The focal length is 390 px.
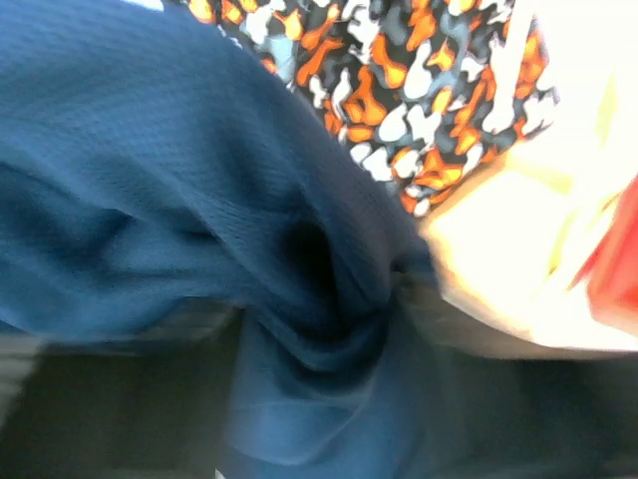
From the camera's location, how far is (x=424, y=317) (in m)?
0.101

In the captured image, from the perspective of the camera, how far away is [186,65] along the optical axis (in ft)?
0.302

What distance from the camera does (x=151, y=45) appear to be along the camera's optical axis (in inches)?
3.56

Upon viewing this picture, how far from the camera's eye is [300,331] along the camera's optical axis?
0.365 ft

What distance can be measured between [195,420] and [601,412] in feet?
0.218

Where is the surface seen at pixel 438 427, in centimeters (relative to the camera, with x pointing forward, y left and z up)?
(7.7, -2.3, -3.9)

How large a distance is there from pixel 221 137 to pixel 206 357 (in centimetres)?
5.1

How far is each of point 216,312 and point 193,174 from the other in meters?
0.037

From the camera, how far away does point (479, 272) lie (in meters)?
0.516

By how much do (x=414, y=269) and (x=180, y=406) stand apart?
77mm

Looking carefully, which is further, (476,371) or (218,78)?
(218,78)

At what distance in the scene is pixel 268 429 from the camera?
0.426ft

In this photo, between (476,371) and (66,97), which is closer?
(476,371)

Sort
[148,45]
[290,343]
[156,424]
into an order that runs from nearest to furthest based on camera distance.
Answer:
[156,424], [148,45], [290,343]

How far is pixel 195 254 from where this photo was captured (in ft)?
0.370

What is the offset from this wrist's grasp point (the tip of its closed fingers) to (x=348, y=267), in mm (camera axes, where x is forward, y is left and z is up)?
(-45, -8, 7)

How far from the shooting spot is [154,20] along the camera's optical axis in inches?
3.52

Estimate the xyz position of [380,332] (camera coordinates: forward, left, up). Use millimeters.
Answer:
(111, -16, -29)

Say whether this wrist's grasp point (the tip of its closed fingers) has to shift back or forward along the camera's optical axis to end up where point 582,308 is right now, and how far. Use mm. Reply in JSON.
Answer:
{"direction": "forward", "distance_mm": 293}

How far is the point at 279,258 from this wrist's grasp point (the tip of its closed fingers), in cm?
4.7

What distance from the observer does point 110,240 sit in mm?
121

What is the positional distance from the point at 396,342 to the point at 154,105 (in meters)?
0.088

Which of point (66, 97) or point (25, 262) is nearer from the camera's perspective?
point (66, 97)

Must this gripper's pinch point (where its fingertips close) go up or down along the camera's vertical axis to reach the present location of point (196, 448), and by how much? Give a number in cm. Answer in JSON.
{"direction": "down", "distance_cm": 2.6}

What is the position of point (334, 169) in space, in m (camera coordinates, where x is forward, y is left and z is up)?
(0.101, -0.003, 0.015)

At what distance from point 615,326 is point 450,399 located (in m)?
0.463

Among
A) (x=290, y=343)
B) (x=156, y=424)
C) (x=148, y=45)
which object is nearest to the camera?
(x=156, y=424)
